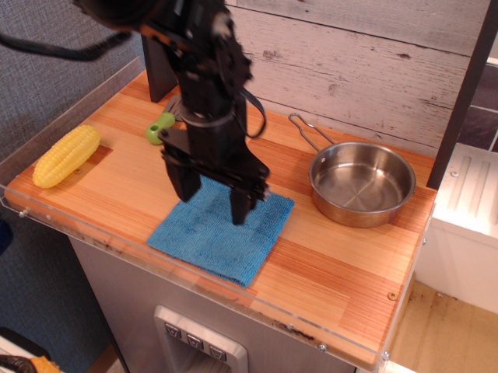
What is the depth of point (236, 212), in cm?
39.4
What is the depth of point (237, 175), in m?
0.385
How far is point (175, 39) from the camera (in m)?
0.263
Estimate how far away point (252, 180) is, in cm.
37.1
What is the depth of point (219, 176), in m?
0.388
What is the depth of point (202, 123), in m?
0.332
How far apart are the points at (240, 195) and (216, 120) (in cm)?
6.8
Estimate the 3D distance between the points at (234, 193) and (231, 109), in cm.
7.1
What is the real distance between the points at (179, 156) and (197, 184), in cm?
4.7
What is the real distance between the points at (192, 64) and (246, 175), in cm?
9.8
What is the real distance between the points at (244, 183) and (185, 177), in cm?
6.5
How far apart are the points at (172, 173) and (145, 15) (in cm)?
19.9
